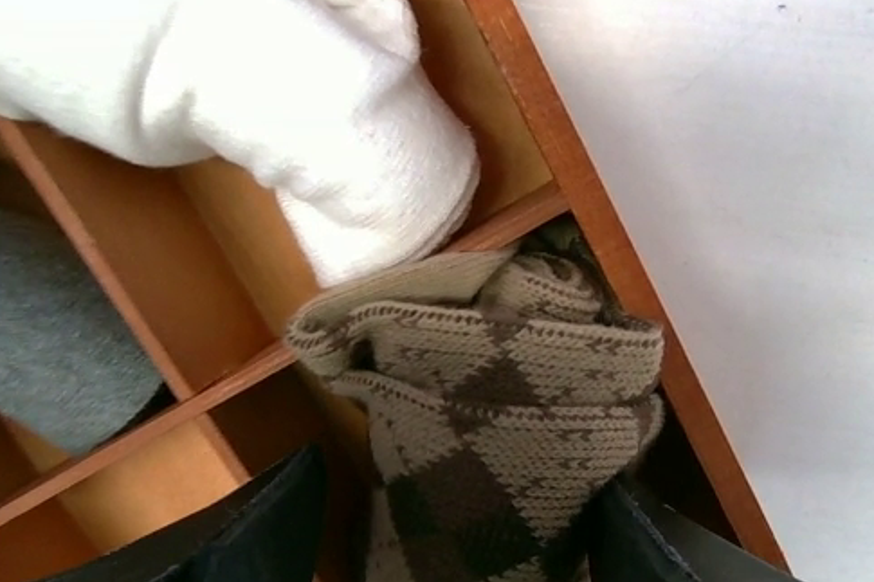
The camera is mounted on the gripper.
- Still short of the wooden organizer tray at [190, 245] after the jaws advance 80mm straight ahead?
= No
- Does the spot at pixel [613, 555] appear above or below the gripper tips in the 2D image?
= Below
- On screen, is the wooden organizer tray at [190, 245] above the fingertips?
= Yes
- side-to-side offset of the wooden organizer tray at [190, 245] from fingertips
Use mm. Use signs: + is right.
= -63
